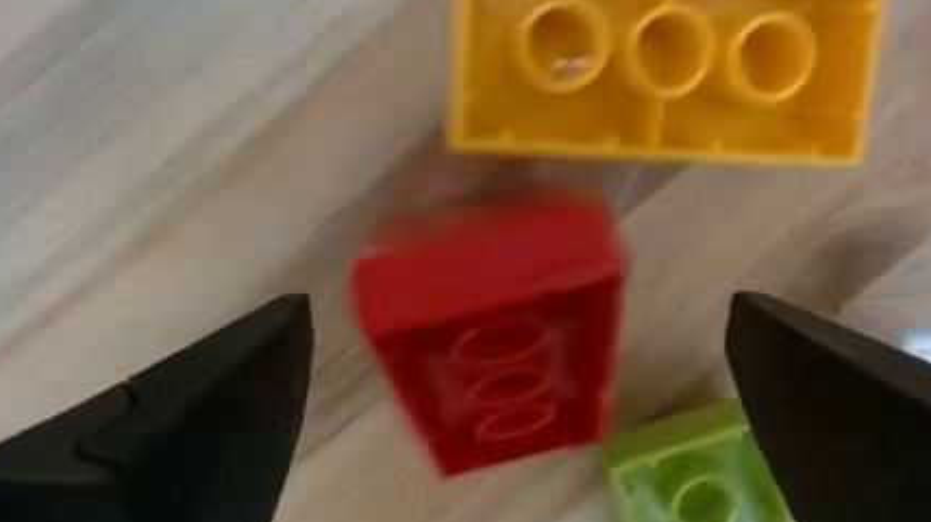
Q: A cursor meant for the small red plastic brick at <492, 336> was placed on the yellow brick at <671, 42> by mistake. Which direction, as seen in this photo, corrects it: right or left?
A: Left
Q: Copying the photo's arrangement of the yellow brick at <671, 42> and the small red plastic brick at <492, 336> onto a shelf, which side would the yellow brick at <671, 42> occupy, left or right?
A: Right
